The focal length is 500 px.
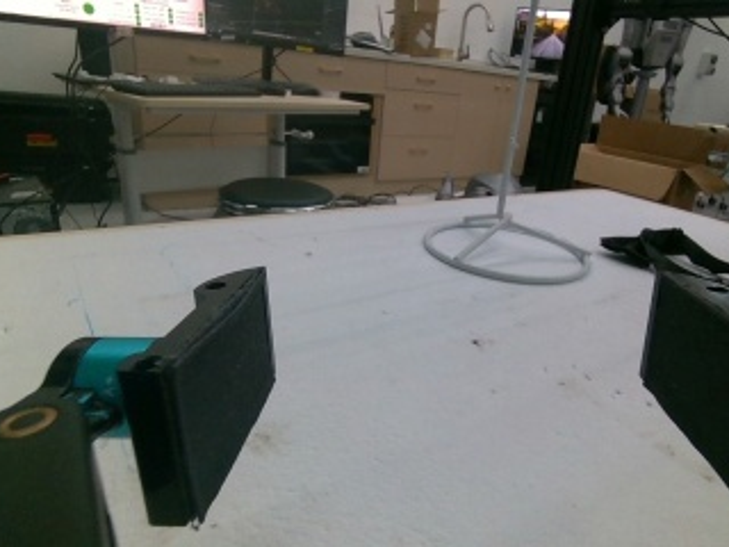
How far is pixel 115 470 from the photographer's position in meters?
0.180

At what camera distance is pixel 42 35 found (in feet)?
8.203

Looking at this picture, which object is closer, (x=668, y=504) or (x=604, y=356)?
(x=668, y=504)

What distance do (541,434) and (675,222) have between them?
24.07 inches

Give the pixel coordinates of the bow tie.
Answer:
[680,260]

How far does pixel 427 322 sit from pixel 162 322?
154 mm

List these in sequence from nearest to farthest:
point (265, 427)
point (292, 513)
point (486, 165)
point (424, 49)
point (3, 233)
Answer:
1. point (292, 513)
2. point (265, 427)
3. point (3, 233)
4. point (424, 49)
5. point (486, 165)

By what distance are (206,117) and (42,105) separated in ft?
3.537

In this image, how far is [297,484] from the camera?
7.03 inches

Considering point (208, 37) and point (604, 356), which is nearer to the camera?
point (604, 356)

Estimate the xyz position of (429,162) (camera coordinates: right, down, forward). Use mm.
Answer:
(339, -570, 2534)

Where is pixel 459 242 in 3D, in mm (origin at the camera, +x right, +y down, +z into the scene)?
(95, -31, 487)

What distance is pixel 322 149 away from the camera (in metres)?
2.203

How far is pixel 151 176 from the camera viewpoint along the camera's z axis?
6.012ft

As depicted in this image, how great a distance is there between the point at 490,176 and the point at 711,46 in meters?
1.746

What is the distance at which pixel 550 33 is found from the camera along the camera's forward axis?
2.774m

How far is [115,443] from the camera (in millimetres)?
192

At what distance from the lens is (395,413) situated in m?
0.220
